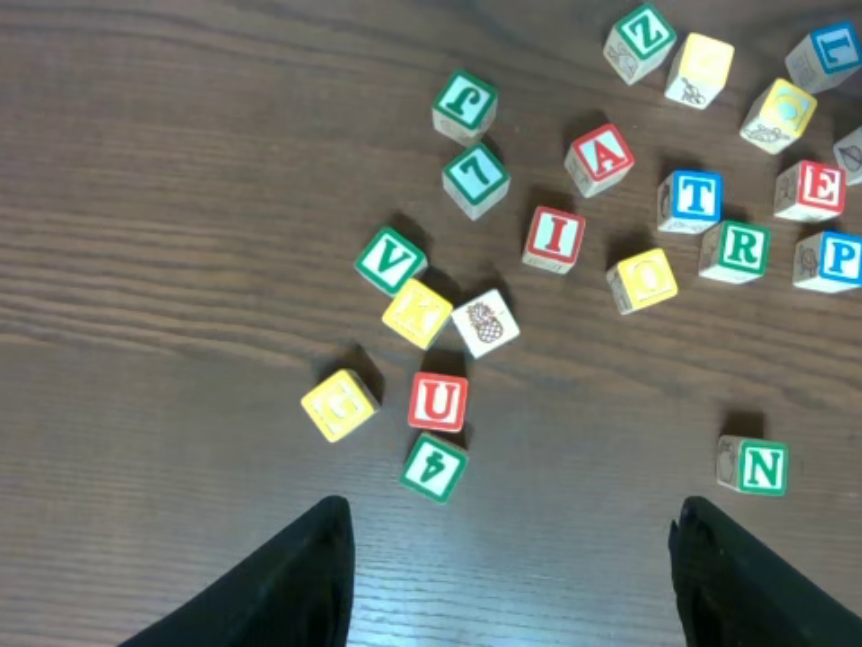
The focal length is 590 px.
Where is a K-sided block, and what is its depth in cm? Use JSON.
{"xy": [830, 270], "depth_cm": 35.5}
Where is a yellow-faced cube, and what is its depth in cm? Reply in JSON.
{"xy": [419, 311], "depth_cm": 33.2}
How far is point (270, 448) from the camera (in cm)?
34.8
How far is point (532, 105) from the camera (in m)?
0.381
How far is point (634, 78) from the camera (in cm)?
37.8
